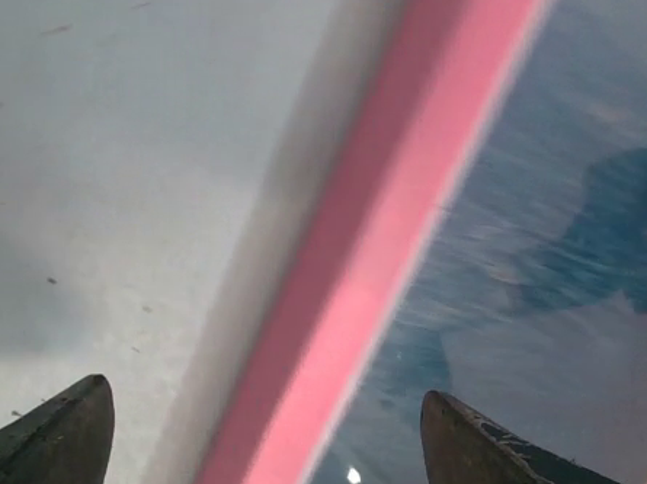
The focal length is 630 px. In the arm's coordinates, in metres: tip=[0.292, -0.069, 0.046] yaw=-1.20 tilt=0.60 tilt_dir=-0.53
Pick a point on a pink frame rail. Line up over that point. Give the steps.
Pink frame rail: at (470, 19)
Where the gripper would land: (204, 337)
Error right in the image ≈ 0.066 m
Error up in the image ≈ 0.081 m
Image right, in the arm's axes = (cos(yaw), sin(yaw)) = (cos(-1.20), sin(-1.20)) = (0.362, -0.932)
Image up, in the arm's axes = (-sin(yaw), cos(yaw)) = (0.932, 0.362)
Move = error right × image right + error up × image up = 0.066 × (0.362, -0.932) + 0.081 × (0.932, 0.362) = (0.099, -0.032) m
Goal = tip + move = (0.292, -0.069) + (0.099, -0.032) = (0.391, -0.101) m
Distance to move = √(0.099² + (-0.032)²) = 0.104 m
Lined up before moving (within 0.02 m)? 0.104 ≥ 0.02, so no
